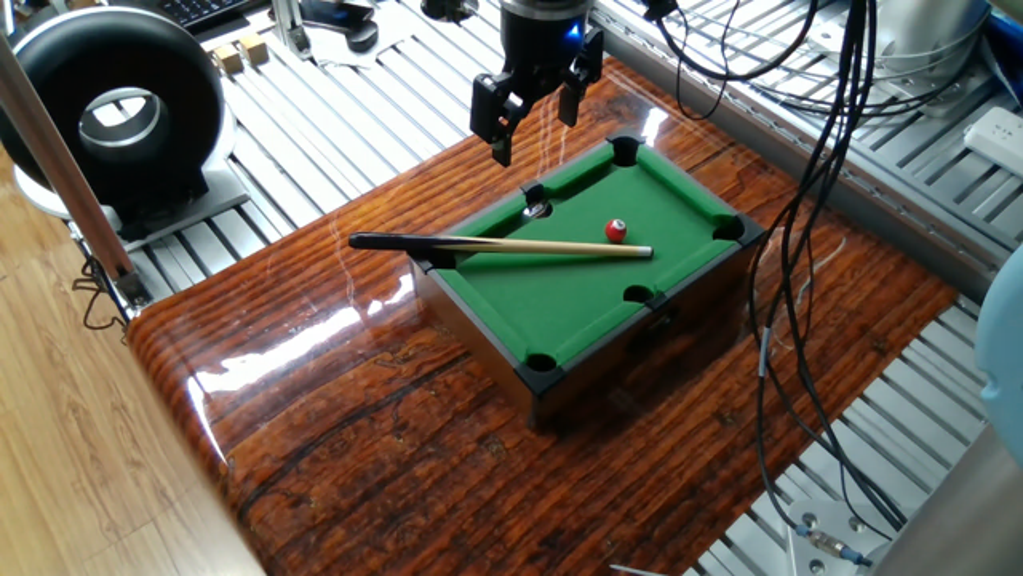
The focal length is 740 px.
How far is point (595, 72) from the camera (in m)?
0.718
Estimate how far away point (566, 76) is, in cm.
67.9
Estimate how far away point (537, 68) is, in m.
0.655
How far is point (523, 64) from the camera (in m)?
0.640
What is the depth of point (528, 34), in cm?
61.1
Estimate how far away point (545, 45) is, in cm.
61.6
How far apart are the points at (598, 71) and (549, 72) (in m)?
0.072
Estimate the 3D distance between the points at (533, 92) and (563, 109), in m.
0.097
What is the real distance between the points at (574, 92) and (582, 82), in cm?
1.6
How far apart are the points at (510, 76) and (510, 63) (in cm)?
1.1
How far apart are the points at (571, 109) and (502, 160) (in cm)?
9.3
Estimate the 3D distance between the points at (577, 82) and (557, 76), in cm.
2.8
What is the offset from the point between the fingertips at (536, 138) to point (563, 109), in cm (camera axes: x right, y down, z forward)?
2.8, -3.2, 1.2
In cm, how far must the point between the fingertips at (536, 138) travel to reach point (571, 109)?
4.6
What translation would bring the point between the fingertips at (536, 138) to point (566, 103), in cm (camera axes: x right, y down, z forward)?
3.1, -3.6, 0.3
